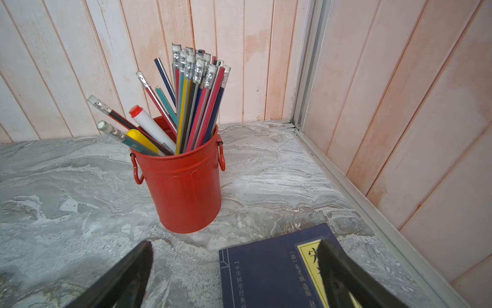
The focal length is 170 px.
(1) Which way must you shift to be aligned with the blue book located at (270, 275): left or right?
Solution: right
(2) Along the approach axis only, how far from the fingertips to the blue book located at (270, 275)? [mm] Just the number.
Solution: 41
